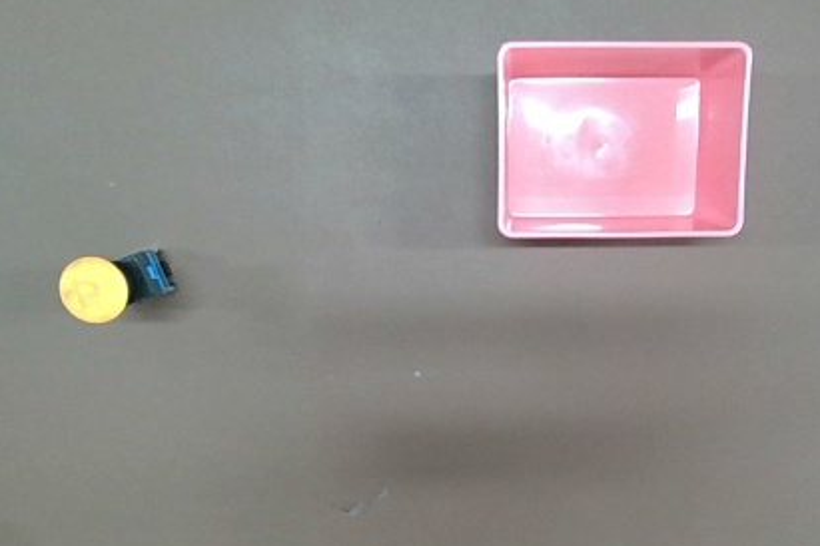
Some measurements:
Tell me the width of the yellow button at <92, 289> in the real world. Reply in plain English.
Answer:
3.9 cm wide.
